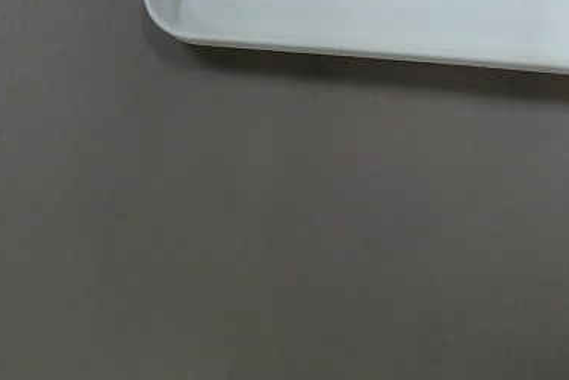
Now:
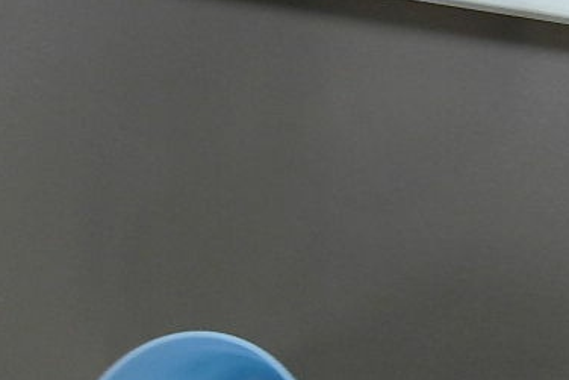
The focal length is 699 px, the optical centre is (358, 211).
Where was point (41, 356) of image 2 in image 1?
out of view
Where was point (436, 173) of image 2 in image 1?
[555, 252]
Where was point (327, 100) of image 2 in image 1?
[430, 180]
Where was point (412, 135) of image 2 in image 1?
[524, 212]
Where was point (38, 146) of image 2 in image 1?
[134, 243]
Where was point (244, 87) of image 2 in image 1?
[342, 170]
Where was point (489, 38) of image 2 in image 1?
out of view
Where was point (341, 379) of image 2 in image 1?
out of view
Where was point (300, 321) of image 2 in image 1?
out of view
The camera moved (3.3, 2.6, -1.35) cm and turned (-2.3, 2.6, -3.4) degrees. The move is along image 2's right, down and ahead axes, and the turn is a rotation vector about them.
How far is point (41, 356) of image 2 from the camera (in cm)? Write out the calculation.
Match in image 1: out of view, so can't triangulate
Estimated depth ≈ 30.3 cm
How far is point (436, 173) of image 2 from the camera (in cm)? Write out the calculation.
Match in image 1: (555, 252)
Lens distortion: small
Corrected for the turn = (555, 252) rotated by (2.3, -2.6, 3.4) degrees = (519, 234)
Shift in x = 519 − 436 = 83 px
Pixels from centre = 519 − 358 = 161 px
Depth = (focal length × move right − pixels from centre × move ahead) ÷ shift = (699 × 3.3 − 161 × (-1.35)) ÷ 83 = (2306.7 − (-217.35)) ÷ 83 = 2524.05 ÷ 83 = 30.4 cm
